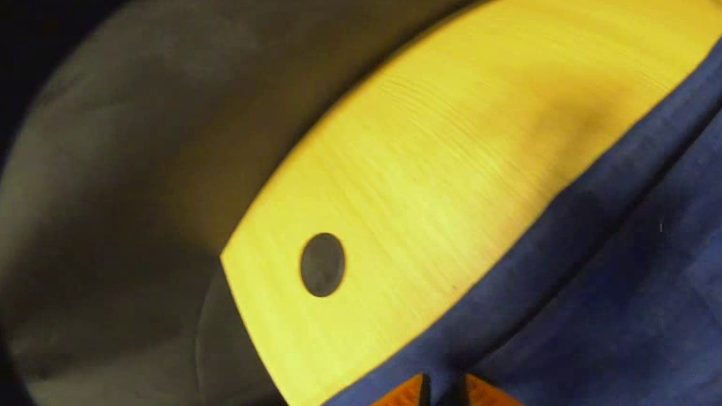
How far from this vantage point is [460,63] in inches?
8.40

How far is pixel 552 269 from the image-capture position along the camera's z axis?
12.8 centimetres

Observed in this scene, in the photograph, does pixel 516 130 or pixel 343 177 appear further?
pixel 343 177

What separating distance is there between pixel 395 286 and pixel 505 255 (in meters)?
0.073

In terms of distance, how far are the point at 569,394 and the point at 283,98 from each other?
11.94 inches

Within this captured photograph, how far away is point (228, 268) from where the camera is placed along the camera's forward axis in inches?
12.24

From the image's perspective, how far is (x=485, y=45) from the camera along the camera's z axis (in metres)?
0.206

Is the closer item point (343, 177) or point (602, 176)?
point (602, 176)

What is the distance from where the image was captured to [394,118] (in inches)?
9.06

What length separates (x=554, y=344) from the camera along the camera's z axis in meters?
0.110

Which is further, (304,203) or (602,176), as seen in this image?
(304,203)

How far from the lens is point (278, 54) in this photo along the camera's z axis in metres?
0.202

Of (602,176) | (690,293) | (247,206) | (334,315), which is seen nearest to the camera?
(690,293)

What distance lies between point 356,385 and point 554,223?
6.88 inches

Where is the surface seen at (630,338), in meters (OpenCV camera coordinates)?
(0.127, 0.068, 0.087)

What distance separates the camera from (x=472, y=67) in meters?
0.205

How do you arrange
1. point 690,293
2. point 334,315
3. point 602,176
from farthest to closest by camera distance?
1. point 334,315
2. point 602,176
3. point 690,293

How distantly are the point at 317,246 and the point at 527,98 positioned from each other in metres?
0.194

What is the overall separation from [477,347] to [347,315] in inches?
3.72

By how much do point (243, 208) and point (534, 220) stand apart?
0.879 feet

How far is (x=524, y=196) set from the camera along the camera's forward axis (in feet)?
0.501

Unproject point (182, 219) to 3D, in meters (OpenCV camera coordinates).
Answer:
(-0.168, 0.006, 0.247)

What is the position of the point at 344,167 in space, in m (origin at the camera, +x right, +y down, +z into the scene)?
(-0.014, -0.033, 0.241)
